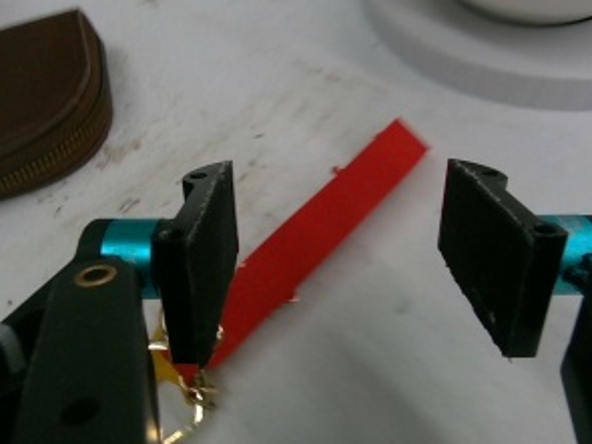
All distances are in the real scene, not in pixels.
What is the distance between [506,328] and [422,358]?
56mm

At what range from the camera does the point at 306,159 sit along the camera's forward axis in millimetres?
169

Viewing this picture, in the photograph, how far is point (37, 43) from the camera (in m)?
0.194

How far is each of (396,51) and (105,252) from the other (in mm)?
157

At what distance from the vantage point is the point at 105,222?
8.6 cm

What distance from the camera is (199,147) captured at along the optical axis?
0.597 ft

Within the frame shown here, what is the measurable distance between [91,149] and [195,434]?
0.124 m

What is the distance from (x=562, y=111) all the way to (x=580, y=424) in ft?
0.437

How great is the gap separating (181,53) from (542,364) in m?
0.202

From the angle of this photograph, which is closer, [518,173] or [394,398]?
[394,398]

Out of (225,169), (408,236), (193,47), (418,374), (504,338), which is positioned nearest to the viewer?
(504,338)

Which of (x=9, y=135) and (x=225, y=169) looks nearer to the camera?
(x=225, y=169)

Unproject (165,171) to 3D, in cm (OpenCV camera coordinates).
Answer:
(-5.3, -2.0, 17.8)

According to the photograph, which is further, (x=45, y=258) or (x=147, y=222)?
(x=45, y=258)

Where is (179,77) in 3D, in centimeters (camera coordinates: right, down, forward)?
(-5.5, -6.9, 20.8)

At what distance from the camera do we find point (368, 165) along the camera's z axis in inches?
5.70

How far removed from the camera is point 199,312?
79 millimetres

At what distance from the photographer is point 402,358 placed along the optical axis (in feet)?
0.410

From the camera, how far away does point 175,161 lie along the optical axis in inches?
7.09

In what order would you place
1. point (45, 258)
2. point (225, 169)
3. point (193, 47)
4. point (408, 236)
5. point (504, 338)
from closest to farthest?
point (504, 338), point (225, 169), point (408, 236), point (45, 258), point (193, 47)

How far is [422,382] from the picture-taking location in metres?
0.121

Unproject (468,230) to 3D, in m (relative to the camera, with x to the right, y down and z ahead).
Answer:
(0.033, 0.002, 0.083)
